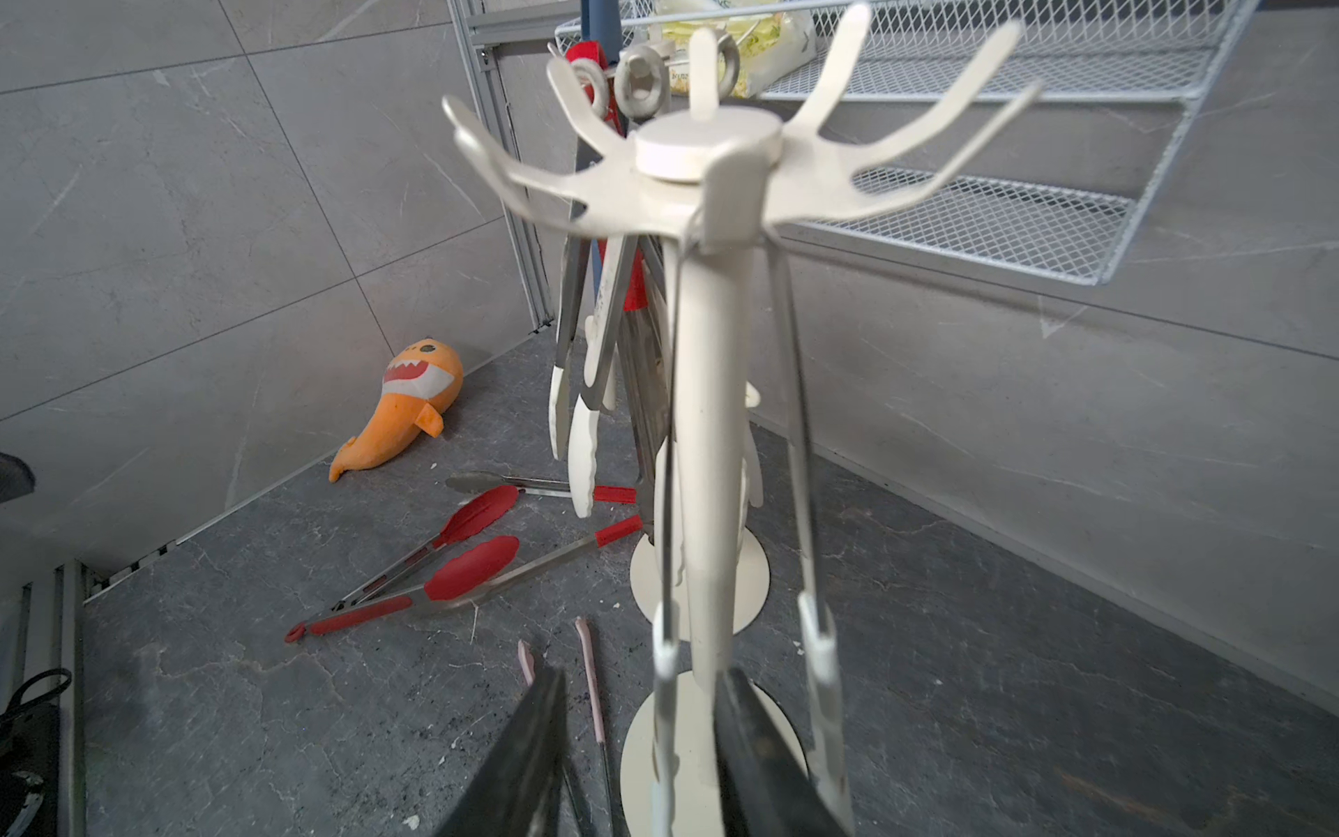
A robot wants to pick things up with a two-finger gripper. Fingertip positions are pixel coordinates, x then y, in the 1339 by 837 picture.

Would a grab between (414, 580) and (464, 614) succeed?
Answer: Yes

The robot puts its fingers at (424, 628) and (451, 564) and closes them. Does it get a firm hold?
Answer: Yes

